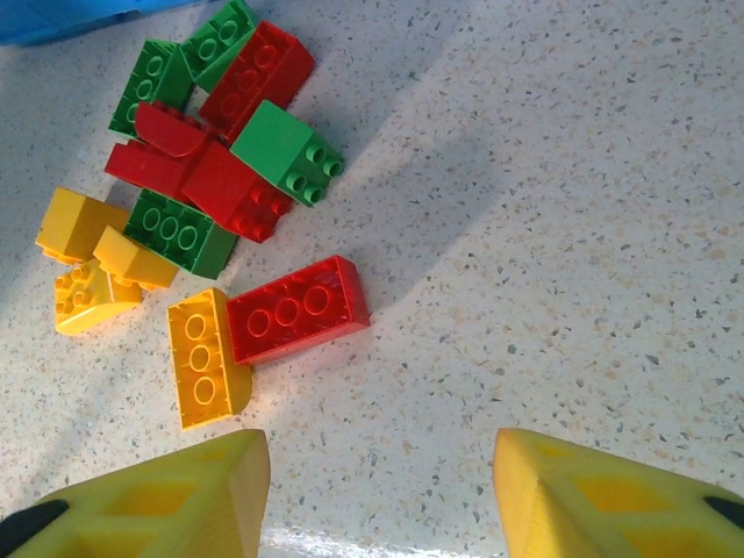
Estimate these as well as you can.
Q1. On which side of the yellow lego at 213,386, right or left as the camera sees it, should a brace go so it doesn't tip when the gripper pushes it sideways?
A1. Left

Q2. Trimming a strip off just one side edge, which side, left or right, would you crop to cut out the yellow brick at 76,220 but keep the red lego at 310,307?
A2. Left

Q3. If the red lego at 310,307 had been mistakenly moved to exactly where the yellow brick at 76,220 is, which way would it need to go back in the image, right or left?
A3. Right

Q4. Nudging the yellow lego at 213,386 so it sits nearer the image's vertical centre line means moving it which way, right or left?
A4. Right

